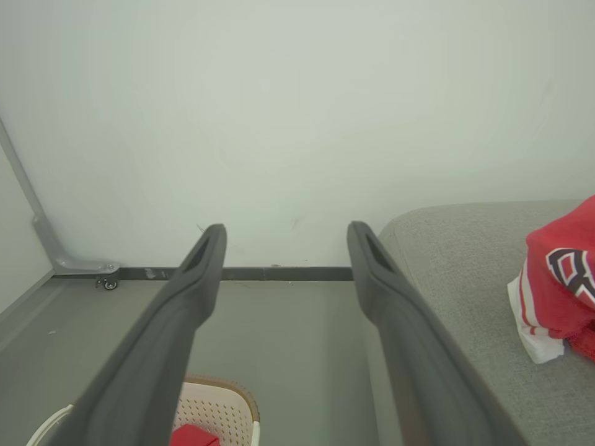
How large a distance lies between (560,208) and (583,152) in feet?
1.093

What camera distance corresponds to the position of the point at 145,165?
2.503 ft

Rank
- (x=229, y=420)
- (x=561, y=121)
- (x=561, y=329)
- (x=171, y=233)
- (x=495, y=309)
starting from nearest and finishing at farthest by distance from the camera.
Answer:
(x=561, y=329), (x=495, y=309), (x=229, y=420), (x=561, y=121), (x=171, y=233)

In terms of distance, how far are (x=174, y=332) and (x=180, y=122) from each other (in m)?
0.730

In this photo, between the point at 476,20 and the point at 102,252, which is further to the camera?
the point at 102,252

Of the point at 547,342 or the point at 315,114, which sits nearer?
the point at 547,342

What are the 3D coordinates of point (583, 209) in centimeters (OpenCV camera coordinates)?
(20.7, -0.9, 23.3)

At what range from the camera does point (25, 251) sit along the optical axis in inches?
30.61

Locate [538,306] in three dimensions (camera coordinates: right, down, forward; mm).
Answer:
(175, 61, 229)

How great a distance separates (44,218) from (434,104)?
104.8 centimetres

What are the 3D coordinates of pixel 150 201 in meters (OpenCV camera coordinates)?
(-0.394, -0.060, 0.807)

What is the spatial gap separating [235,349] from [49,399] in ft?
1.346

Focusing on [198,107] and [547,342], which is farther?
[198,107]

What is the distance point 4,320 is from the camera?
2.316ft

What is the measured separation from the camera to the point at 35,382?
0.615m

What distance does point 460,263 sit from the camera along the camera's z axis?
0.359 meters

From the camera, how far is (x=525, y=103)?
2.060 feet

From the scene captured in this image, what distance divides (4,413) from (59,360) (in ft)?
0.472

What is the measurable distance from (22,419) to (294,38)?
941 millimetres

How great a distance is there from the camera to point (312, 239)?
0.823 meters

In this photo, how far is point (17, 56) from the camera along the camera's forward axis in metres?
0.667

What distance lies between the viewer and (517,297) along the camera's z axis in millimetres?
268

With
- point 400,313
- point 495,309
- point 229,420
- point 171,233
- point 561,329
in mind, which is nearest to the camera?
point 400,313
